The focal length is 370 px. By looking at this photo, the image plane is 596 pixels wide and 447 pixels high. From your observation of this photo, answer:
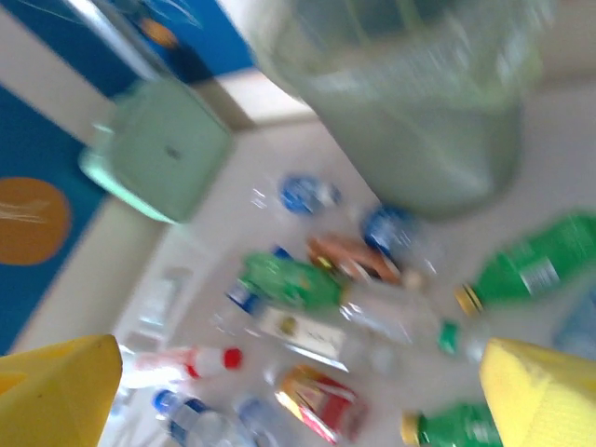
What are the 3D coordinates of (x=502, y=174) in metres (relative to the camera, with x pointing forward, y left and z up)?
(0.434, -0.246, 0.058)

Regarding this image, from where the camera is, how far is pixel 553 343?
34.0cm

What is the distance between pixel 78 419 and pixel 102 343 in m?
0.016

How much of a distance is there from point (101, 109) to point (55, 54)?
120mm

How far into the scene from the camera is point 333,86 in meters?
0.315

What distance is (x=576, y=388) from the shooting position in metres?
0.066

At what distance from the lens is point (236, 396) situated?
1.726ft

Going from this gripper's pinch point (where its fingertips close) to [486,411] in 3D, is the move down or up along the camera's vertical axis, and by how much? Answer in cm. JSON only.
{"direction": "down", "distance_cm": 13.8}

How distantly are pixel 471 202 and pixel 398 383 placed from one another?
0.238 meters

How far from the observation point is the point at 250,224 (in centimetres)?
70.2

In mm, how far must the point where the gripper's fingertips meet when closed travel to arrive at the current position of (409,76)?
257

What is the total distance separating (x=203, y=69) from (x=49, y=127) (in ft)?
1.070

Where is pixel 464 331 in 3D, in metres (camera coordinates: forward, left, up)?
(0.385, -0.178, -0.114)

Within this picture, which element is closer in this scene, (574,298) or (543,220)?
(574,298)

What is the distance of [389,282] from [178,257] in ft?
1.555

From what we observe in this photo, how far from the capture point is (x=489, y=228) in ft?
1.542

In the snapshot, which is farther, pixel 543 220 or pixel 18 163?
pixel 18 163

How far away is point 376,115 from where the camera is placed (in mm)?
338

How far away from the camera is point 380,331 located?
42.5 cm

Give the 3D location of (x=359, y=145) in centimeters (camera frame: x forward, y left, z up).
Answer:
(40.3, -7.0, 8.6)

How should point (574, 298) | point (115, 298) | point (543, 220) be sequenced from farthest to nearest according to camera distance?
point (115, 298) → point (543, 220) → point (574, 298)

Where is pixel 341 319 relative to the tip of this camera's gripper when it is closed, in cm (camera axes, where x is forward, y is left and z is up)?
(36.1, -5.5, -8.6)

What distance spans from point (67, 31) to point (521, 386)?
0.894m

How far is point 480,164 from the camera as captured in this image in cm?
40.0

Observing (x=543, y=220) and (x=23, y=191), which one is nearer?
(x=543, y=220)

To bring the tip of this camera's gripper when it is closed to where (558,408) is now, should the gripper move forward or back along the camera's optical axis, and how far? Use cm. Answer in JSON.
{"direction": "back", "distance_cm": 2.5}

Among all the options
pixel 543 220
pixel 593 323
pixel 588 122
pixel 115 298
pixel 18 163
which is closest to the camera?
pixel 593 323
